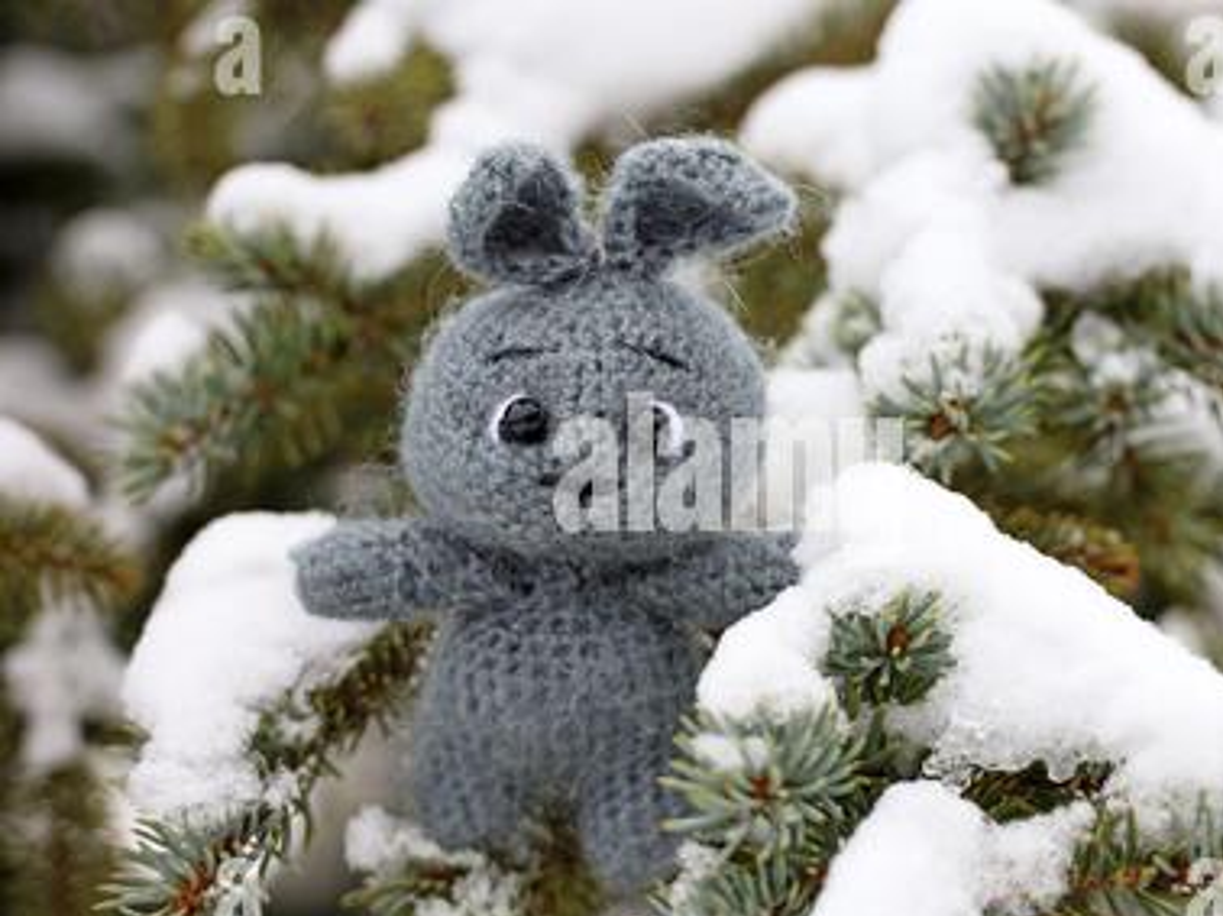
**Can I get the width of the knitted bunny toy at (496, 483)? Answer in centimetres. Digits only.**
8.3

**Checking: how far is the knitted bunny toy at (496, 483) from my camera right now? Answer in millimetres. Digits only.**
383

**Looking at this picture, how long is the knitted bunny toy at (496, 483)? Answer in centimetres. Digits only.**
12.0

